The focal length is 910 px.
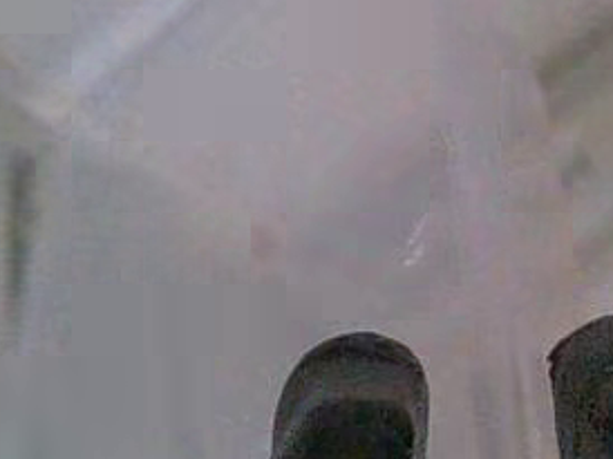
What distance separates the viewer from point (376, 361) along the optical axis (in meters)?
0.09

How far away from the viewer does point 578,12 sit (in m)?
0.33

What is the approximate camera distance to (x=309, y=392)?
0.08 metres

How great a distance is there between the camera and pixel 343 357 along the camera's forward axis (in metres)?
0.09

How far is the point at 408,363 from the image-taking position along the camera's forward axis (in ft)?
0.31

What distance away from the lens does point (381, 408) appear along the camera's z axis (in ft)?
0.25
